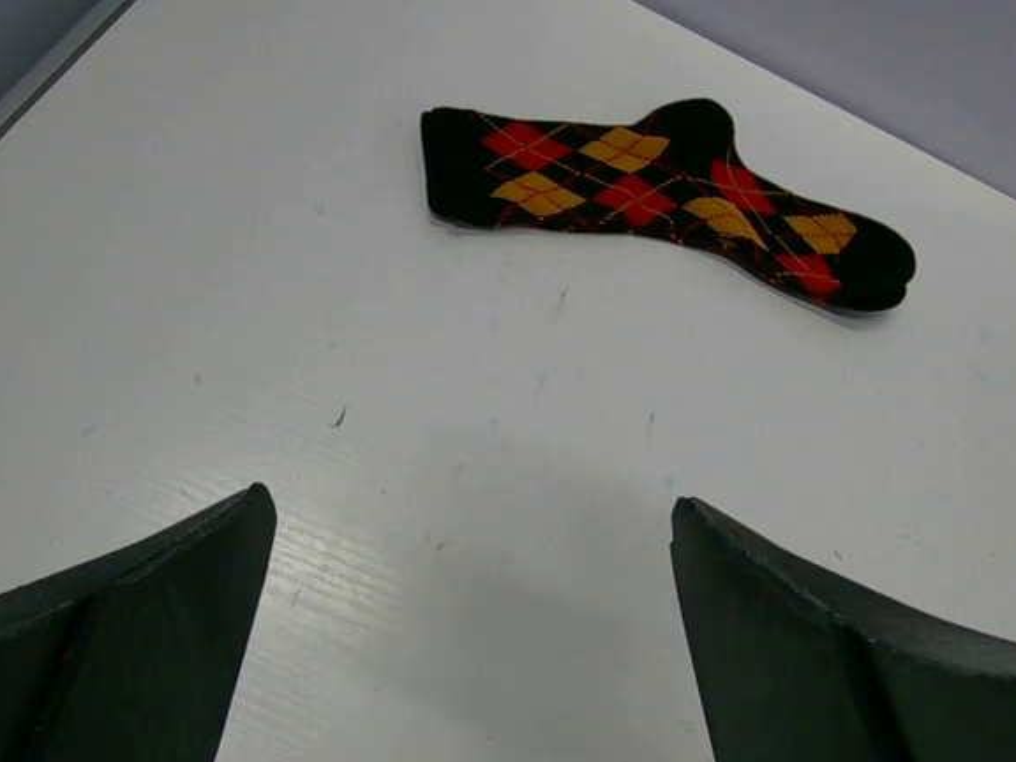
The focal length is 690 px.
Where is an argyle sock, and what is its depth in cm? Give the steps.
Position in the image: (667, 177)
Edges: (422, 125), (894, 231)
Span in the image = √((894 - 422)² + (231 - 125)²) = 484 px
Real span ≈ 30.2 cm
Depth = focal length · real span / span in the image = 690 · 30.2 / 484 = 43.1 cm
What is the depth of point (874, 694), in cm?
6.8
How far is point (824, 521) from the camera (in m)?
0.382
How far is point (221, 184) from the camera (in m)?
0.369
